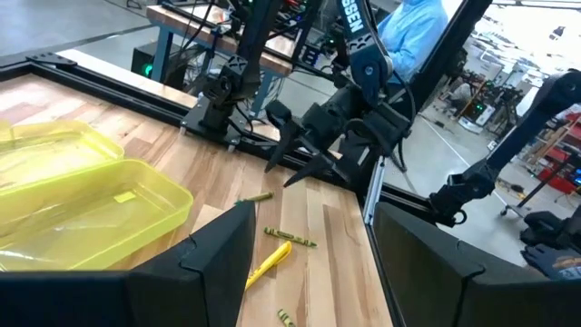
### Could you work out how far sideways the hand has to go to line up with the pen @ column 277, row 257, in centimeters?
3.4 to the left

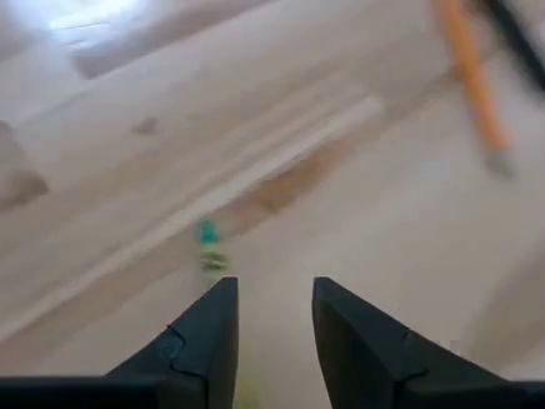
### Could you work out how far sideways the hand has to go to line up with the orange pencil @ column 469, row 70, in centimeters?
11.1 to the right

